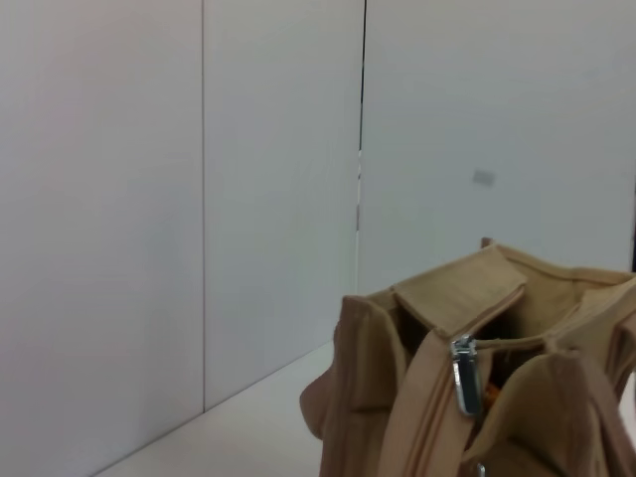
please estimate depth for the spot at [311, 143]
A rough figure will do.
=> Somewhere near 0.85 m.
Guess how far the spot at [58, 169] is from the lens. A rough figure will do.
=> I'd say 0.48 m.
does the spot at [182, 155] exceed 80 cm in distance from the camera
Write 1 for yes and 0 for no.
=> 0
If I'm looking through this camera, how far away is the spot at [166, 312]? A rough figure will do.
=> Close to 0.61 m.
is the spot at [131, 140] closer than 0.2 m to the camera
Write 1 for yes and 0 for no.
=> 0
